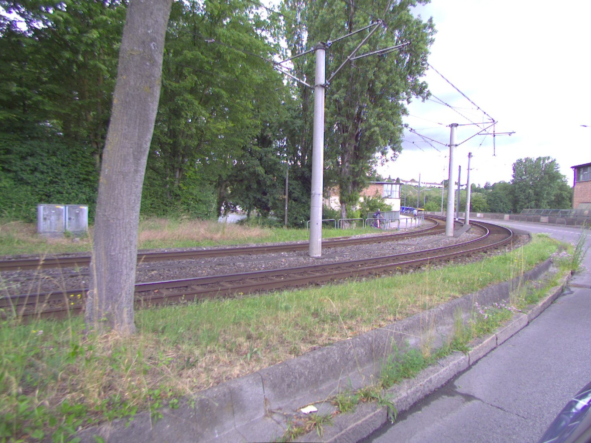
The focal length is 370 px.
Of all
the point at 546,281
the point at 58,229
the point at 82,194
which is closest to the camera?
the point at 546,281

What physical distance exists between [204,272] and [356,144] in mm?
22702

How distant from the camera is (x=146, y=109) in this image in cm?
286

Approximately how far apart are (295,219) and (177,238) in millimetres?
15786

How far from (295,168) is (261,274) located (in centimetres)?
2242

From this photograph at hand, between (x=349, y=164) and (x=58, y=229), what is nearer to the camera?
(x=58, y=229)

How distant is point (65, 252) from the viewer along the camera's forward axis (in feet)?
35.0

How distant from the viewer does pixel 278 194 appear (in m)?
27.2

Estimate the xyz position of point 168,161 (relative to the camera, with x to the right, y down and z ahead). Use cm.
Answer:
(-620, -283, 1774)

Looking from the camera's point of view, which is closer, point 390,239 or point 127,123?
point 127,123

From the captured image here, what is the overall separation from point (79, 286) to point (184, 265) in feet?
7.85

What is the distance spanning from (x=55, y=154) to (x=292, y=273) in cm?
1158

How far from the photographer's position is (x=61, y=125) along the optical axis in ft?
57.3

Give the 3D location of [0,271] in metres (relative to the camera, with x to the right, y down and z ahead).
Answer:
(-5.87, 0.96, 7.21)

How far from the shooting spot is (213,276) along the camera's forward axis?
7848 millimetres

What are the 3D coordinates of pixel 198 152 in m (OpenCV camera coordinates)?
(-5.34, -3.64, 19.99)

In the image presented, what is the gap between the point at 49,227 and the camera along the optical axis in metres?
12.8

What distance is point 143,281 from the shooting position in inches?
293

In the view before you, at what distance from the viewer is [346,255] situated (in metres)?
12.8

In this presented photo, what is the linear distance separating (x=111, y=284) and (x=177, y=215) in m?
11.8

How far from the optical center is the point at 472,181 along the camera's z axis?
117 feet

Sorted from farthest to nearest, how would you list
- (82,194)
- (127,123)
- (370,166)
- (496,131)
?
1. (370,166)
2. (496,131)
3. (82,194)
4. (127,123)

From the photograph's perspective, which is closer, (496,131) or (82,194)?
(82,194)
